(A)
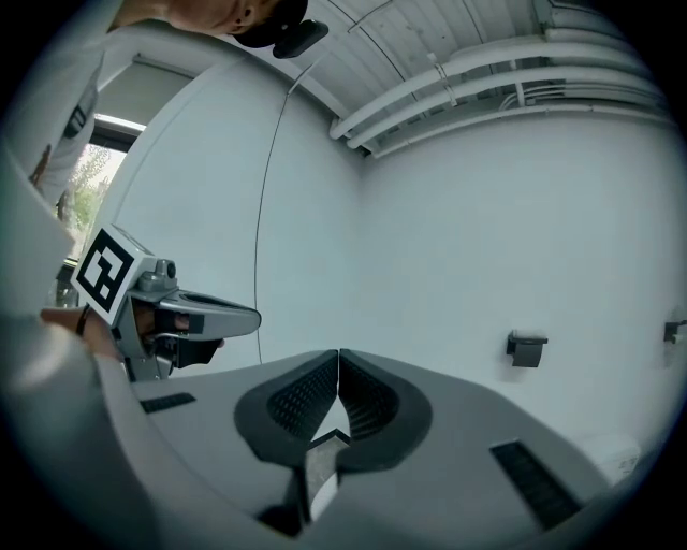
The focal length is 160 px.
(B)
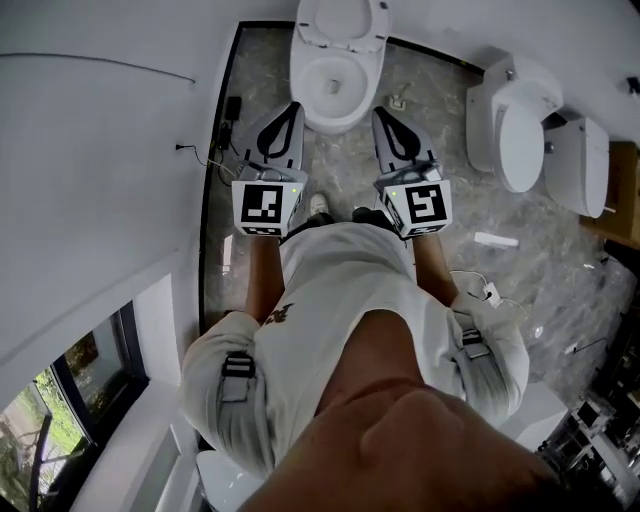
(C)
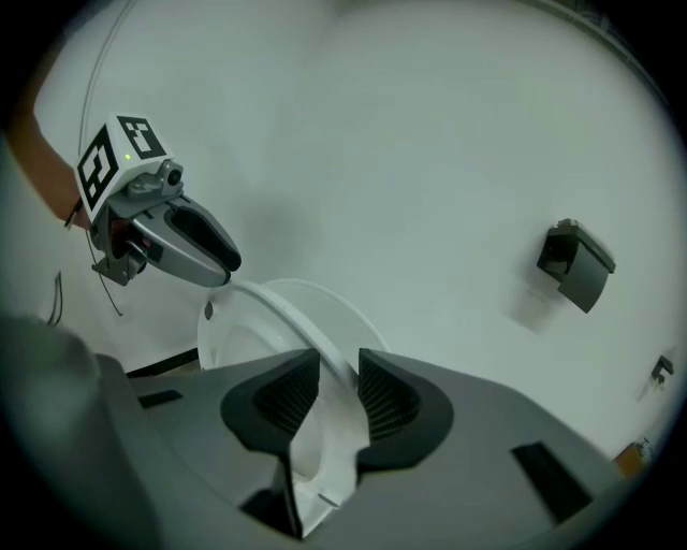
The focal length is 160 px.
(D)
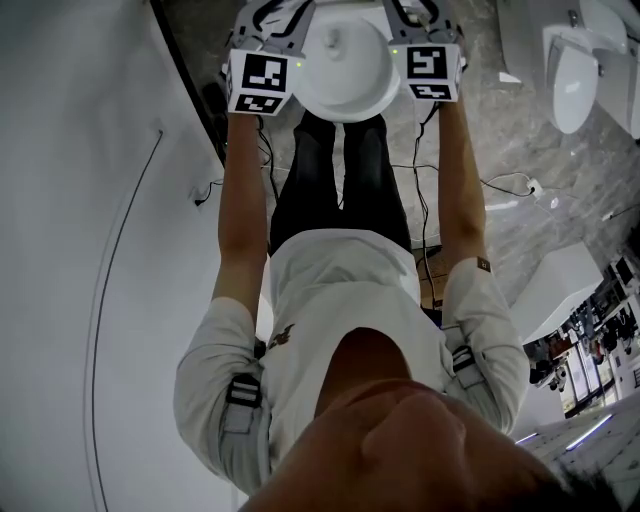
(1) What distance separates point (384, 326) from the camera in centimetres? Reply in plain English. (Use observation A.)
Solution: The range from the camera to point (384, 326) is 105.2cm.
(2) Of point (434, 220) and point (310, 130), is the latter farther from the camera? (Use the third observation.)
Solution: Yes.
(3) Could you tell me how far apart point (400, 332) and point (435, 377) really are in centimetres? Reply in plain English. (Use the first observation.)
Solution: From point (400, 332) to point (435, 377) it is 101.2cm.
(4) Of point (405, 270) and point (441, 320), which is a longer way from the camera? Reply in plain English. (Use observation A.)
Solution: From the camera's viewpoint, the farther of point (405, 270) and point (441, 320) is point (405, 270).
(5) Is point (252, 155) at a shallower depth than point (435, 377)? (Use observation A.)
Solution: No.
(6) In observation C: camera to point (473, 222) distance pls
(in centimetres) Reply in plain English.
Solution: The z-distance from the camera to point (473, 222) is 27.4cm.
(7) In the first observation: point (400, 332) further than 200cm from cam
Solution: No.
